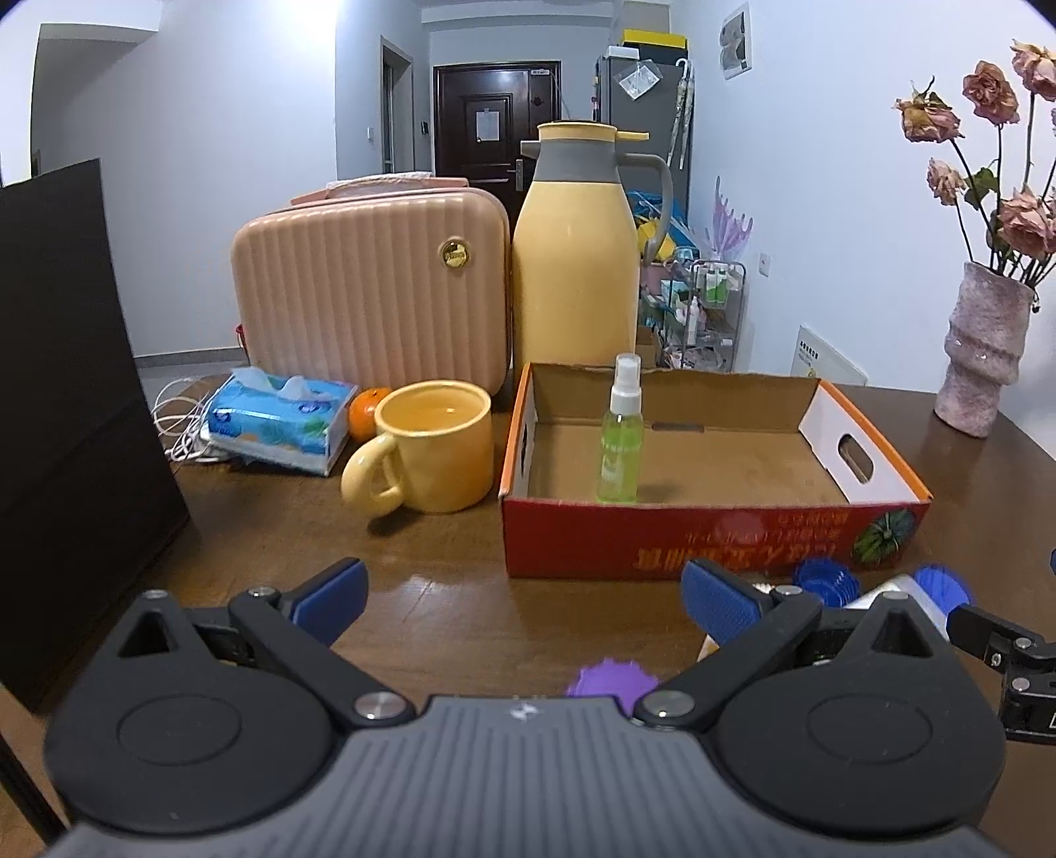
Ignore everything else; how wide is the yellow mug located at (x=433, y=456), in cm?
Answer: Probably around 10.9 cm.
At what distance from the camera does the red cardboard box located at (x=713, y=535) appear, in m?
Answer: 0.298 m or so.
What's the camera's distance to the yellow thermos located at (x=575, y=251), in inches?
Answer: It's about 17.9 in away.
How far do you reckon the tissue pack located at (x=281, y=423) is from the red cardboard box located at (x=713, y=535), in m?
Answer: Approximately 0.368 m.
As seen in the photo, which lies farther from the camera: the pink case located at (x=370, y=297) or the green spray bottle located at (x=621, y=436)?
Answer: Probably the pink case.
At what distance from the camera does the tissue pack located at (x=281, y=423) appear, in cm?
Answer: Approximately 40.8 cm.
